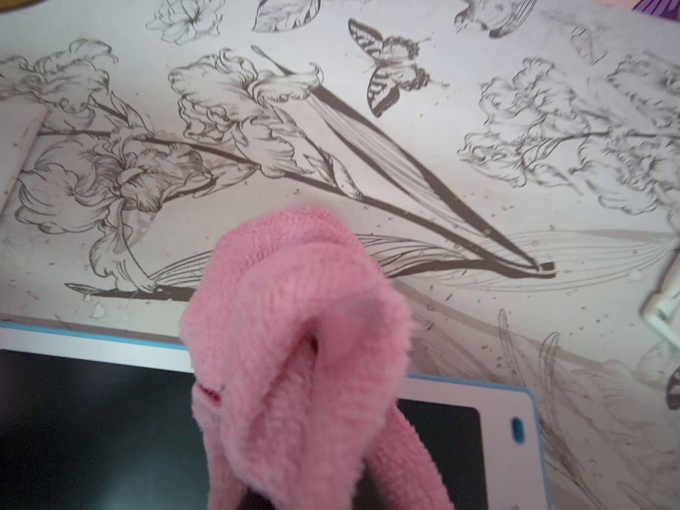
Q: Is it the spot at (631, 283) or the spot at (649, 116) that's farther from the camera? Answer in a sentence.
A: The spot at (649, 116) is further.
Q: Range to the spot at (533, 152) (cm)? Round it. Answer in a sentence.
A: It's 22 cm away.
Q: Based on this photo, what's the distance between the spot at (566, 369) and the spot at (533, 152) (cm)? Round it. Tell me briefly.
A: Roughly 14 cm.
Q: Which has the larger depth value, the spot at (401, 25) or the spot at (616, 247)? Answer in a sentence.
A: It's the spot at (401, 25).
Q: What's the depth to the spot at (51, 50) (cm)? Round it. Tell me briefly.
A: Roughly 18 cm.
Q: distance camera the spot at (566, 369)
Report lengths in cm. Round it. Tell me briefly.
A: Roughly 17 cm from the viewpoint.
